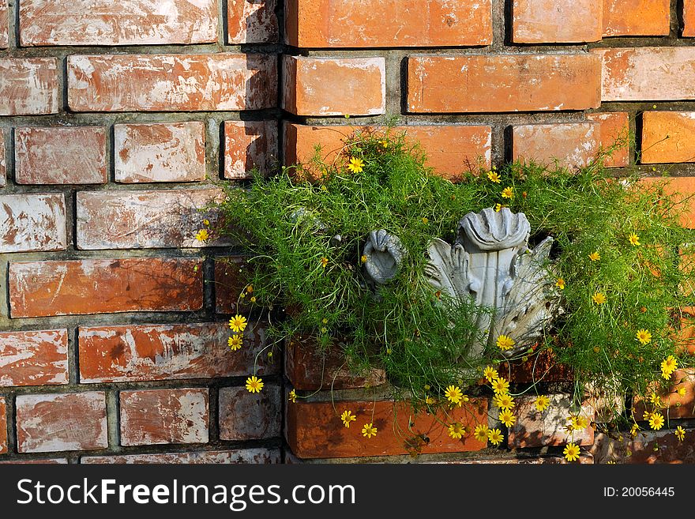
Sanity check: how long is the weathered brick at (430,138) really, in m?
0.205
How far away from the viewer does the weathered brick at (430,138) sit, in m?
1.185
